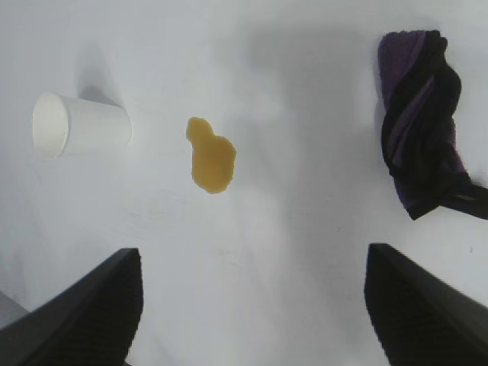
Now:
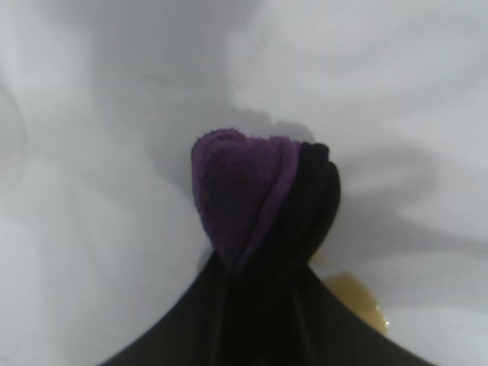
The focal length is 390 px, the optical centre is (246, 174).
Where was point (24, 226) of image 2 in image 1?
[125, 156]
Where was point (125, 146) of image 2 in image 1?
[151, 116]
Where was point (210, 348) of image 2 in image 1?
on the gripper
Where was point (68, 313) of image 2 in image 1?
[141, 185]
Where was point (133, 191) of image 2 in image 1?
[155, 132]
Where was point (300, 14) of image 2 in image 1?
[192, 56]
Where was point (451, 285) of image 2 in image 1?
[245, 134]
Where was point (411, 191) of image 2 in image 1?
[229, 105]
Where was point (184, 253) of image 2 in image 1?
[172, 150]
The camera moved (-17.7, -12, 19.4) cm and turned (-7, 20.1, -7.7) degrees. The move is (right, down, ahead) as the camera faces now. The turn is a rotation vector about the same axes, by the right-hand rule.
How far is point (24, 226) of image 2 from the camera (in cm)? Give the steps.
Match in image 1: (125, 156)
Lens distortion: small
Corrected for the turn = (125, 156) rotated by (7, -20.1, 7.7) degrees = (-47, 68)
Parallax in y = 68 - 226 = -158 px
Pixels from centre = 68 - 174 = -106 px
Depth = (focal length * move down - pixels from centre * move ahead) / parallax = (390 * (-12) - (-106) * 19.4) / (-158) = (-4680 - (-2056.4)) / (-158) = -2623.6 / (-158) = 16.6 cm
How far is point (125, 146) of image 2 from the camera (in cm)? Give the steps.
Match in image 1: (151, 116)
Lens distortion: small
Corrected for the turn = (151, 116) rotated by (7, -20.1, 7.7) degrees = (-6, 26)
Parallax in x = -6 - 125 = -131 px
Pixels from centre = -6 - 246 = -252 px
Depth = (focal length * move right - pixels from centre * move ahead) / parallax = (390 * (-17.7) - (-252) * 19.4) / (-131) = (-6903 - (-4888.8)) / (-131) = -2014.2 / (-131) = 15.4 cm
